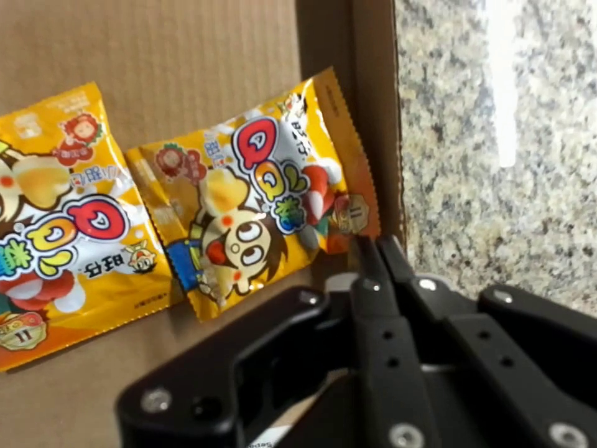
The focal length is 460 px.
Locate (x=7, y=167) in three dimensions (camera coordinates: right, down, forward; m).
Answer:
(-0.130, -0.025, 0.203)

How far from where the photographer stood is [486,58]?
26.5 centimetres

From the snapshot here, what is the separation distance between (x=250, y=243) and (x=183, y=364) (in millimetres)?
139

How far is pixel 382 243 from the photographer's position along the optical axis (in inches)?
6.53

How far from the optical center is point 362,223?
0.788ft

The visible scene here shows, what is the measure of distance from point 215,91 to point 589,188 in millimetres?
232

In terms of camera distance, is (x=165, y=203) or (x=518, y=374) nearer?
(x=518, y=374)

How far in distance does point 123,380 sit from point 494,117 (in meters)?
0.25

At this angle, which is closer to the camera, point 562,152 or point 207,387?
point 207,387

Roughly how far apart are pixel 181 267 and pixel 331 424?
162mm

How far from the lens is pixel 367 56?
0.781ft

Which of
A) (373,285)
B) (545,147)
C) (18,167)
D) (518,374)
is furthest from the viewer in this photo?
(545,147)

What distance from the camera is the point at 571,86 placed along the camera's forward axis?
278mm

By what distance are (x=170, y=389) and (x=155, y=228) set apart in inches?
5.94

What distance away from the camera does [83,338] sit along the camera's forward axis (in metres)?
0.23

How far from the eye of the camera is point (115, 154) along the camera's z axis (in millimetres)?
215

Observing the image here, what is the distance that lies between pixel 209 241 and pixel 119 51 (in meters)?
0.10

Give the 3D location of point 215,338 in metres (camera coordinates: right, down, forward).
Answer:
(-0.019, 0.026, 0.104)

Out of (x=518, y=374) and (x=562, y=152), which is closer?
(x=518, y=374)

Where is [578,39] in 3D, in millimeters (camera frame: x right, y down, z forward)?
(169, -112, 278)

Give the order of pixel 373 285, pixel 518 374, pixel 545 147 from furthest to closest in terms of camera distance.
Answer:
pixel 545 147, pixel 373 285, pixel 518 374

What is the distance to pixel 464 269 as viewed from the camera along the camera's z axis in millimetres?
268

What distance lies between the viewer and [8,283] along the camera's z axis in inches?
8.22
